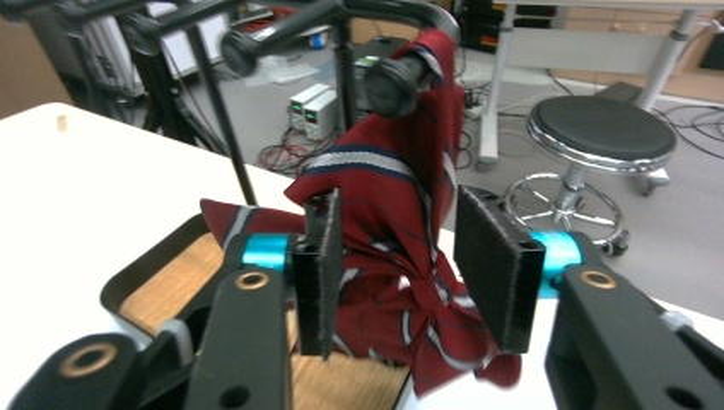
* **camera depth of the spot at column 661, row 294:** 102.9 centimeters.
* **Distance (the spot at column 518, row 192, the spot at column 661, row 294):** 48.6 centimeters.
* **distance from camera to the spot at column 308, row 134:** 170.3 centimeters.
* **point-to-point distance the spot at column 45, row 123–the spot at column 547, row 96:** 211.8 centimeters.
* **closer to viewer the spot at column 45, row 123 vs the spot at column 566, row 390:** The spot at column 566, row 390.
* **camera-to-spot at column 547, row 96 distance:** 198.8 centimeters.
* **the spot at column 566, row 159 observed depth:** 84.2 centimeters.
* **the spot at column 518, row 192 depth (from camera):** 127.1 centimeters.
